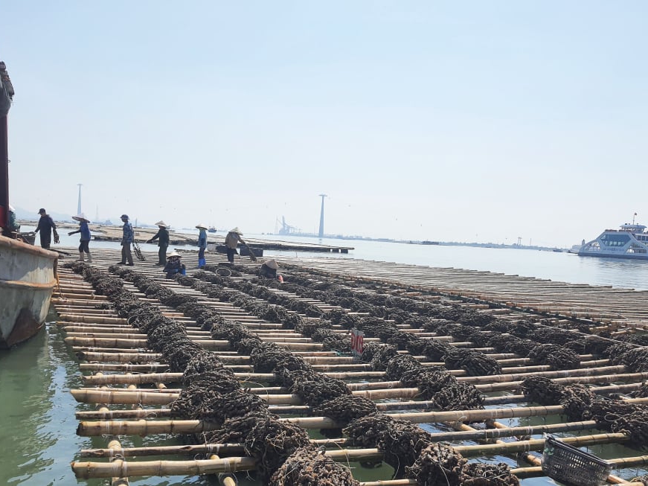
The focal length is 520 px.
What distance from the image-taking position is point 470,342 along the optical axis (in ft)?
29.4

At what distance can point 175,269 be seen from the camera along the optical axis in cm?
1545

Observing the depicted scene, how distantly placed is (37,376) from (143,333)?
1.57m

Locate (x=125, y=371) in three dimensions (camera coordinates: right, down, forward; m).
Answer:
(-2.37, 1.54, 6.16)

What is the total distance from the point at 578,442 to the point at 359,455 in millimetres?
2139

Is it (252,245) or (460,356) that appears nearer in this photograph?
(460,356)

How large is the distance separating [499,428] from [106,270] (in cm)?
1351

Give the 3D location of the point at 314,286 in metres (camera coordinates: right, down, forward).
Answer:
(-0.28, 1.24, 14.67)

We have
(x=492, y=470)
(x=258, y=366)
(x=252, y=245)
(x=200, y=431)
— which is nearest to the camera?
(x=492, y=470)

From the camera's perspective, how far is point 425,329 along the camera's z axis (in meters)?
9.92

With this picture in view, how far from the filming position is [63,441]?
4943mm

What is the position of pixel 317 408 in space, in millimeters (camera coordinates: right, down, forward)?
(-67, 1641, 5128)

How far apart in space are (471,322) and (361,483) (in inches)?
292

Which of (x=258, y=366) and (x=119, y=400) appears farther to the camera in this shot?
(x=258, y=366)

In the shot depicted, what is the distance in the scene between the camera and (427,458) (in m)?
3.88

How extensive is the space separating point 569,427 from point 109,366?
16.7 ft

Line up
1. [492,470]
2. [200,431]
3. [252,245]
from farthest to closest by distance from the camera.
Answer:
[252,245] > [200,431] > [492,470]

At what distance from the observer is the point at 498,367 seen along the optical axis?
699 cm

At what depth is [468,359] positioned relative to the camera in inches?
280

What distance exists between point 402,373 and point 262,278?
9869 mm

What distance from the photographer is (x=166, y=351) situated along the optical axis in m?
6.60

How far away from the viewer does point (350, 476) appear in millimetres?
3591

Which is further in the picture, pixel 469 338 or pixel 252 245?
pixel 252 245
